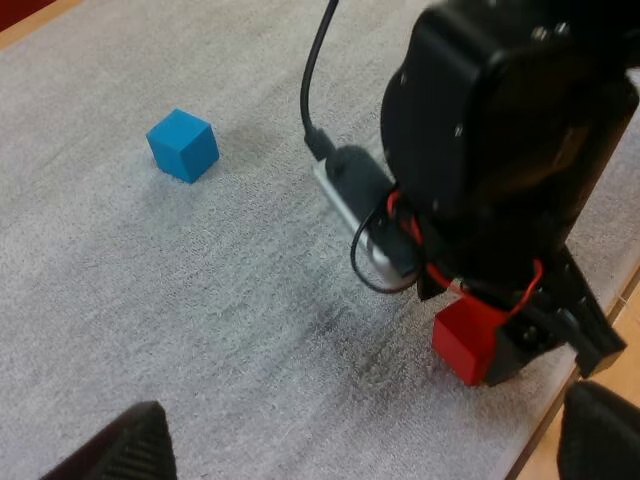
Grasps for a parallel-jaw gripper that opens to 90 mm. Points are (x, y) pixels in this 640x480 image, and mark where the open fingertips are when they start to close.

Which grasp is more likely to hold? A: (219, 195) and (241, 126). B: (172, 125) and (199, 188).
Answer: B

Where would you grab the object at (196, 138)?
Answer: [[147, 145], [222, 171]]

